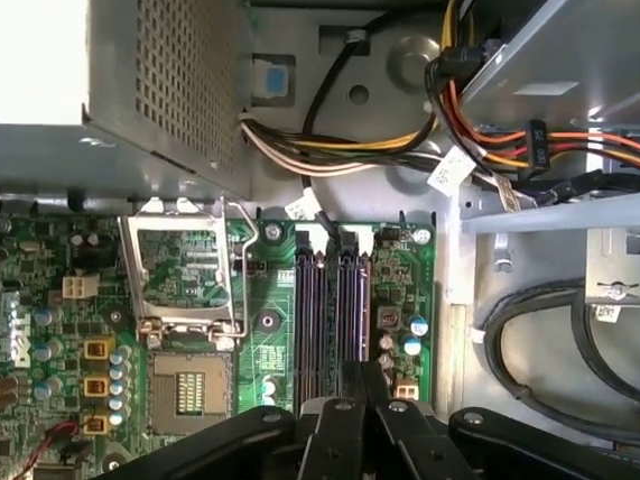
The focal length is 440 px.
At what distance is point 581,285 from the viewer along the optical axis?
0.207 meters

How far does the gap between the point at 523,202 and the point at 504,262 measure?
0.104ft

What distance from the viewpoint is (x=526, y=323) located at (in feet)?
0.751

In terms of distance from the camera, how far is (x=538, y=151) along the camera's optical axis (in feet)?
0.616

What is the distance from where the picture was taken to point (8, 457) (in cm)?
21.7

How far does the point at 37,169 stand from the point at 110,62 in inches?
2.68

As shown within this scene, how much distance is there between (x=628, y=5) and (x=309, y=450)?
12.1 centimetres

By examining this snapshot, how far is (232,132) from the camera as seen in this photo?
18.5 cm

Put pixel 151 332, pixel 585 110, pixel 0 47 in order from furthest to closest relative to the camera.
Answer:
pixel 151 332 > pixel 585 110 > pixel 0 47

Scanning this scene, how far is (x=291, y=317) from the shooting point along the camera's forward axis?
0.707 ft

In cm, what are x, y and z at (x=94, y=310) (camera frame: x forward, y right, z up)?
(21.6, -11.0, -3.4)

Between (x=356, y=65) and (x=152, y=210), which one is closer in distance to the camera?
(x=152, y=210)

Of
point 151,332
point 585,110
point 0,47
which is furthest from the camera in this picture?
point 151,332

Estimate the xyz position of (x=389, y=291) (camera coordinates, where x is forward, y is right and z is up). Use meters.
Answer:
(0.213, 0.034, -0.025)

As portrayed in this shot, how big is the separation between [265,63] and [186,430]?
0.185 m

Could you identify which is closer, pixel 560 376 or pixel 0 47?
pixel 0 47

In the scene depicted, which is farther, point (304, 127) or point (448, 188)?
point (304, 127)

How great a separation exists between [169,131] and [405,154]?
13.1 centimetres

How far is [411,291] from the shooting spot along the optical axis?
21.3 cm

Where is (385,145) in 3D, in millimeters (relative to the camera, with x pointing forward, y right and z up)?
(215, 32, 46)

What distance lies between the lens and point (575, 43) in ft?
0.394

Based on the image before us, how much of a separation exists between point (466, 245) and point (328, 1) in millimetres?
138

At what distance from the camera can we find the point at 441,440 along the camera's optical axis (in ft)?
0.306
